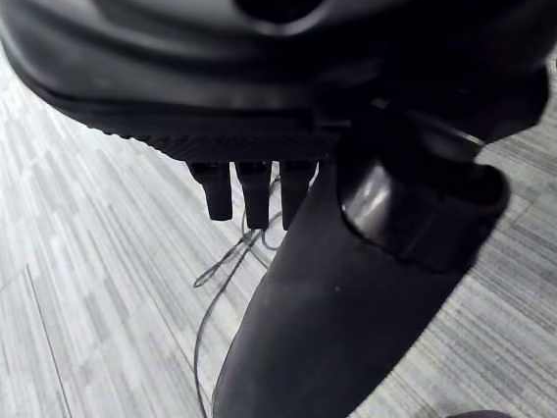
- measured depth of the spot at pixel (x=174, y=174): 94.0 cm
- the spot at pixel (x=450, y=388)-the spot at pixel (x=147, y=292) closer to camera: the spot at pixel (x=450, y=388)
- the spot at pixel (x=517, y=175) depth from viewpoint: 51.4 cm
- which nearer the spot at pixel (x=361, y=375) vs the spot at pixel (x=81, y=361): the spot at pixel (x=361, y=375)
- the spot at pixel (x=196, y=274) range from camera: 73.6 cm
- spatial distance the spot at pixel (x=81, y=361) to the spot at pixel (x=517, y=175): 104.9 cm
